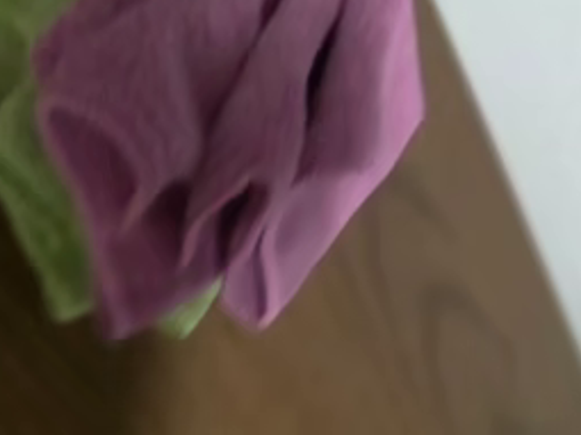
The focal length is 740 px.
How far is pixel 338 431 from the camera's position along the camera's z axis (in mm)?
356

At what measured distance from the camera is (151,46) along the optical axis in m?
0.19

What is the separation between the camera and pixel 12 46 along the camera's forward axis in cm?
20.5

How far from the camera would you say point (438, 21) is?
1.313ft

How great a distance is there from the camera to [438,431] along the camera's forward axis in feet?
1.36

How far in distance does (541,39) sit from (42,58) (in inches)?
11.74

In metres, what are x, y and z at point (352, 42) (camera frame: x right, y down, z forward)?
(0.016, -0.046, 0.192)

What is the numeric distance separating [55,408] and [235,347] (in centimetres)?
8.1

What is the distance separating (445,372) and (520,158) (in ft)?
0.47

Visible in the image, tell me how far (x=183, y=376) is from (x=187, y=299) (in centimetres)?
7.2

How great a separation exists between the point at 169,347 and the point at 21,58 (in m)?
0.13

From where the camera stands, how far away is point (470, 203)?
1.407 ft

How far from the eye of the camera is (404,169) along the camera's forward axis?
383 mm

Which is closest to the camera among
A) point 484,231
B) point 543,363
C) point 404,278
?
point 404,278

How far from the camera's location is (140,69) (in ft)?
0.61

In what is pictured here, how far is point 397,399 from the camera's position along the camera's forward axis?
38.9 cm

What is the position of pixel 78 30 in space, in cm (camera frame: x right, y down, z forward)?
(-5.7, -5.0, 19.2)

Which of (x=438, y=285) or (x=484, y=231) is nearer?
(x=438, y=285)

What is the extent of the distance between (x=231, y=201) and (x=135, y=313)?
4.7cm

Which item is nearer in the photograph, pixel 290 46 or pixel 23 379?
pixel 290 46

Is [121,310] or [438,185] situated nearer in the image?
[121,310]

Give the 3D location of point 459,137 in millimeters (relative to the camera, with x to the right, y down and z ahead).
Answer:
(94, -45, 419)

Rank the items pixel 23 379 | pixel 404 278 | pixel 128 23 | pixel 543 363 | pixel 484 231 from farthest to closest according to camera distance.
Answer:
pixel 543 363 > pixel 484 231 > pixel 404 278 > pixel 23 379 > pixel 128 23
